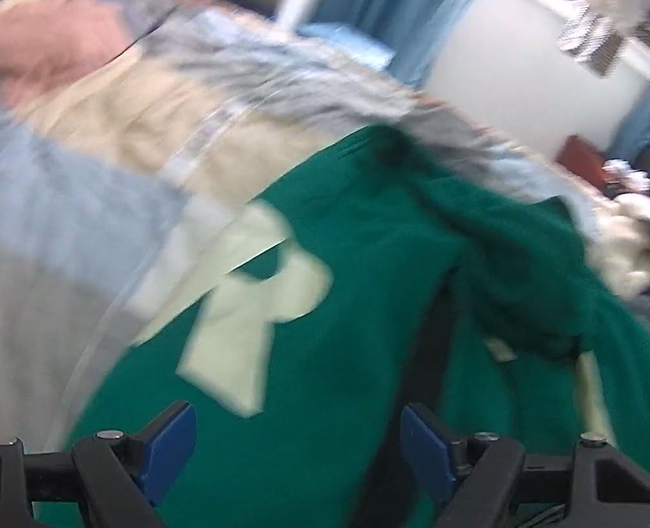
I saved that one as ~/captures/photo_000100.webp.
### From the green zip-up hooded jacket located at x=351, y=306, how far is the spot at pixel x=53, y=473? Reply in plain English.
Straight-line distance, the green zip-up hooded jacket located at x=351, y=306 to the spot at pixel x=53, y=473: 31.3 cm.

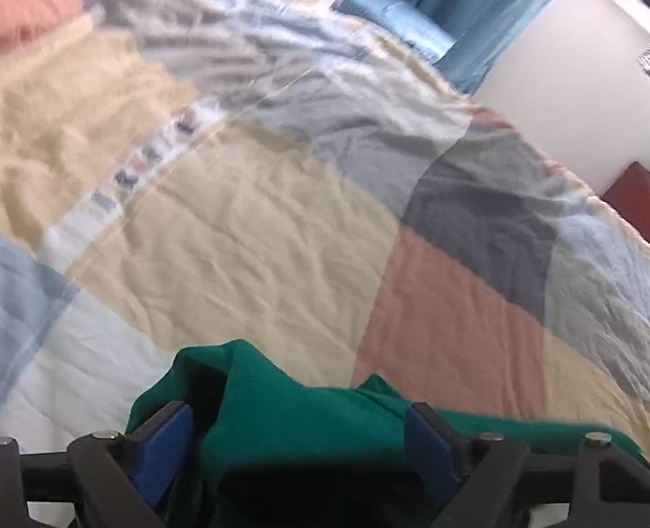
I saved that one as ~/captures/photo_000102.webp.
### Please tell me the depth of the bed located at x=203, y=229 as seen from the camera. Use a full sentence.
From the lens, the bed located at x=203, y=229 is about 34.3 cm away.

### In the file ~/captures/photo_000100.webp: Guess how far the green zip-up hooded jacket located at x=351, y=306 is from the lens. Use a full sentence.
Relative to the camera, the green zip-up hooded jacket located at x=351, y=306 sits at a depth of 38.5 cm.

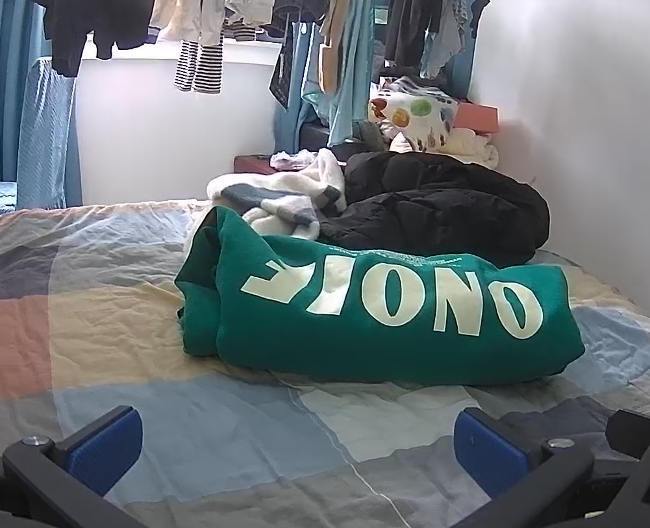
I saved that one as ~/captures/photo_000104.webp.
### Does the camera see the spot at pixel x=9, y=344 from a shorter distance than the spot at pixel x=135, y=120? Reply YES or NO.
YES

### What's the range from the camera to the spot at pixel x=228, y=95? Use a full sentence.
The depth of the spot at pixel x=228, y=95 is 234.9 cm.

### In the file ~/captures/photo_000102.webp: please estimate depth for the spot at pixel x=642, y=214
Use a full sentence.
The spot at pixel x=642, y=214 lies at roughly 170.1 cm from the camera.

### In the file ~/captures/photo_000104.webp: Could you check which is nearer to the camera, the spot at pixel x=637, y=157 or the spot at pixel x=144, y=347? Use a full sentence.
Comparing the spot at pixel x=637, y=157 and the spot at pixel x=144, y=347, the smaller distance from the camera belongs to the spot at pixel x=144, y=347.

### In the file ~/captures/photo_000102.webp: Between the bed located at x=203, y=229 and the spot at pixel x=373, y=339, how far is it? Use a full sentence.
The direct distance between the spot at pixel x=373, y=339 and the bed located at x=203, y=229 works out to 14.9 cm.

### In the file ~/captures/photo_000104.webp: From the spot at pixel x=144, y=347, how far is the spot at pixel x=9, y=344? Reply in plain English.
Straight-line distance, the spot at pixel x=144, y=347 to the spot at pixel x=9, y=344: 18.2 cm.

